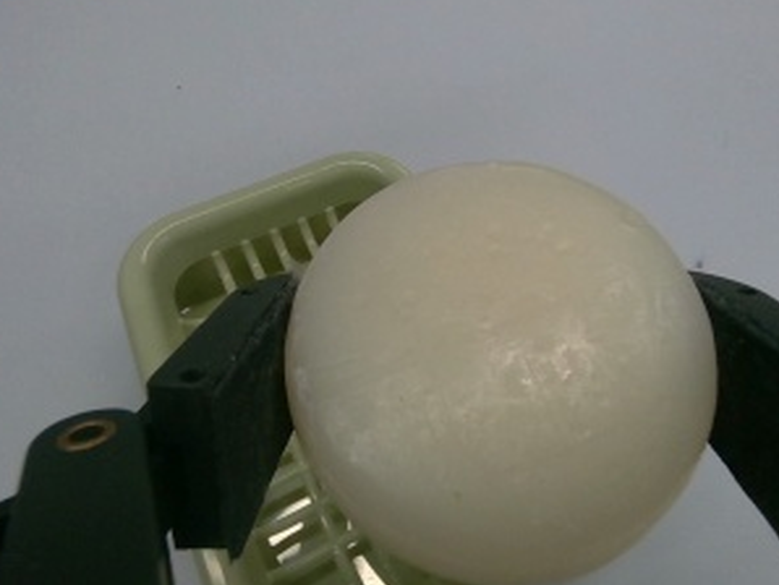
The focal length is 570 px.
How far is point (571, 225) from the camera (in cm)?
8.1
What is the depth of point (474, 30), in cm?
24.3
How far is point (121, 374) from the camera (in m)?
0.165
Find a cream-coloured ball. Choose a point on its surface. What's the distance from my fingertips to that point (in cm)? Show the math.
Where the fingertips would meet: pixel (479, 314), depth ≈ 11.4 cm
Cream-coloured ball: pixel (503, 359), depth ≈ 7.2 cm
Forward = object depth - fingertip depth = 7.2 - 11.4 = -4.2 cm
Right of the fingertips ≈ -0.1 cm
Down from the fingertips ≈ 0.3 cm
Straight-line distance = √(forward² + right² + down²) = √((-4.2)² + (-0.1)² + 0.3²) = 4.2 cm
